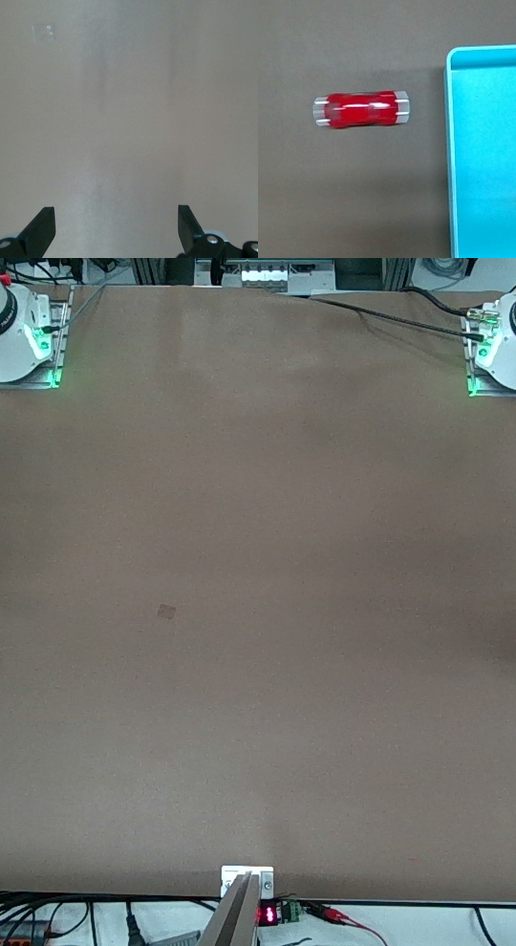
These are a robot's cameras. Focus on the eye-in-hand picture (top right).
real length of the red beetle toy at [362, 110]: 12.9 cm.
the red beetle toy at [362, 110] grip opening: 4.1 cm.
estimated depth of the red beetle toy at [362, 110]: 51.1 cm.
